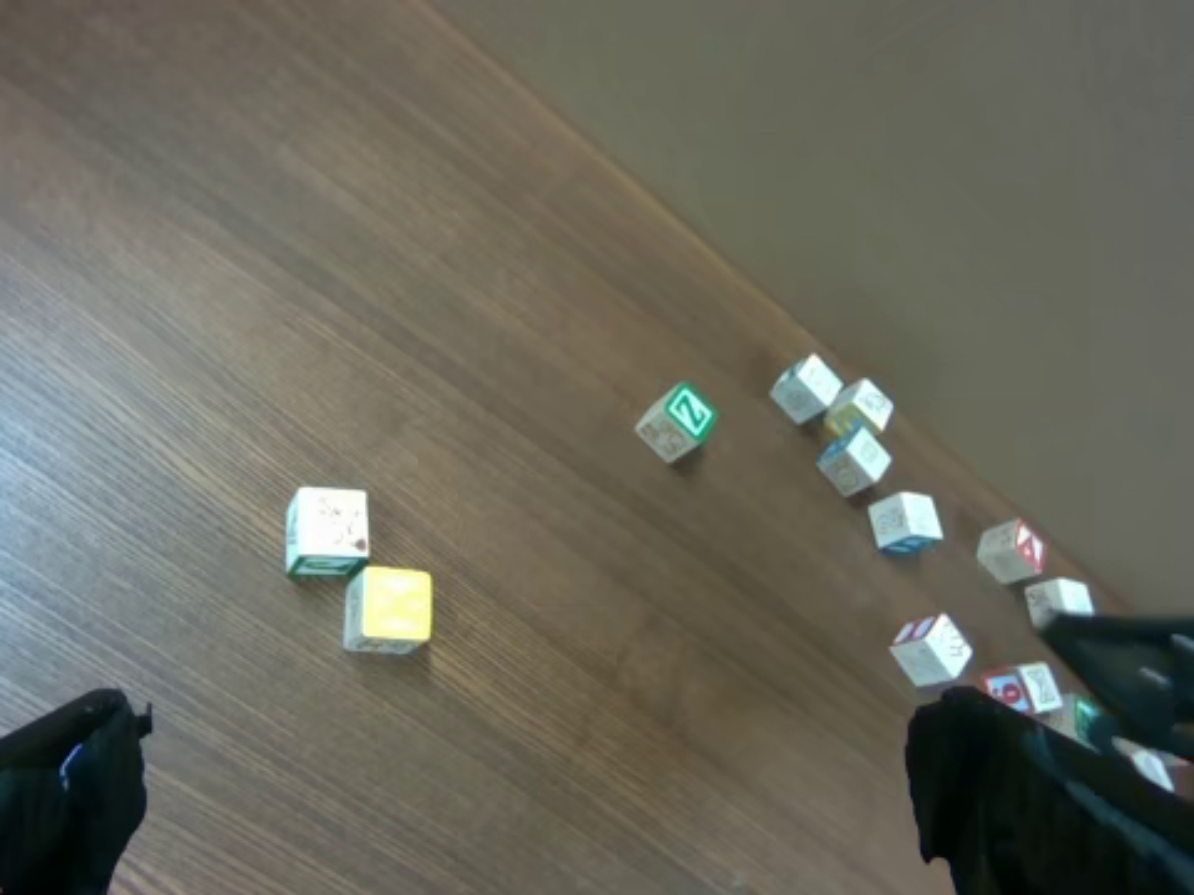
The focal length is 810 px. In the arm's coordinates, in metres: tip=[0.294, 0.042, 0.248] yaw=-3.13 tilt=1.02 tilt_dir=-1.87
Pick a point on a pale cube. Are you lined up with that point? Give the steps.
Pale cube: at (324, 525)
Going straight down, the gripper lands at: (226, 829)
Error right in the image ≈ 0.015 m
Error up in the image ≈ 0.116 m
Image right, in the arm's axes = (cos(yaw), sin(yaw)) = (cos(-3.13), sin(-3.13)) = (-1.000, -0.012)
Image up, in the arm's axes = (-sin(yaw), cos(yaw)) = (0.012, -1.000)
Move = error right * image right + error up * image up = 0.015 * (-1.000, -0.012) + 0.116 * (0.012, -1.000) = (-0.014, -0.116) m
Goal = tip + move = (0.294, 0.042) + (-0.014, -0.116) = (0.280, -0.074) m
Distance to move = sqrt((-0.014)^2 + (-0.116)^2) = 0.117 m
Lined up (within 0.02 m)? 0.117 >= 0.02, so no
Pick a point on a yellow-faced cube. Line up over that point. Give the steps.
Yellow-faced cube: at (391, 592)
Going straight down, the gripper lands at: (226, 829)
Error right in the image ≈ 0.047 m
Error up in the image ≈ 0.091 m
Image right, in the arm's axes = (cos(yaw), sin(yaw)) = (cos(-3.13), sin(-3.13)) = (-1.000, -0.012)
Image up, in the arm's axes = (-sin(yaw), cos(yaw)) = (0.012, -1.000)
Move = error right * image right + error up * image up = 0.047 * (-1.000, -0.012) + 0.091 * (0.012, -1.000) = (-0.046, -0.092) m
Goal = tip + move = (0.294, 0.042) + (-0.046, -0.092) = (0.248, -0.050) m
Distance to move = sqrt((-0.046)^2 + (-0.092)^2) = 0.103 m
Lined up before the move (within 0.02 m)? 0.103 >= 0.02, so no
